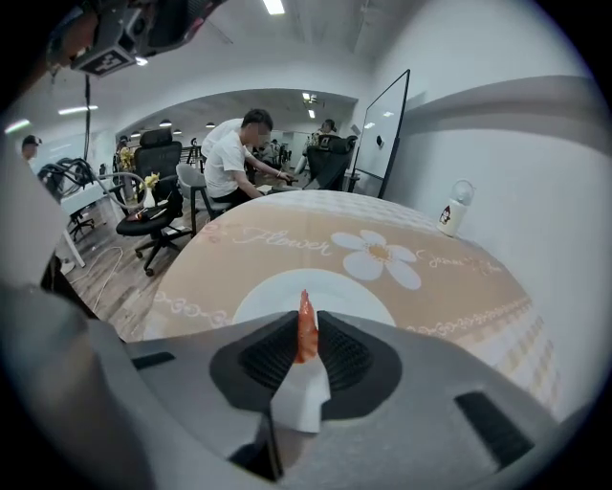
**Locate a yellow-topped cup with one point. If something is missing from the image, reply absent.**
absent

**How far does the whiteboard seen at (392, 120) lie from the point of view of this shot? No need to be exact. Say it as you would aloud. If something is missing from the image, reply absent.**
eighty-two centimetres

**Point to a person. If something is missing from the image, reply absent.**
(234, 158)

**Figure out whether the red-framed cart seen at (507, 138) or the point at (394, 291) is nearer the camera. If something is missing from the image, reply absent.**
absent

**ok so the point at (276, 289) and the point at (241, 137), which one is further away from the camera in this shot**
the point at (241, 137)

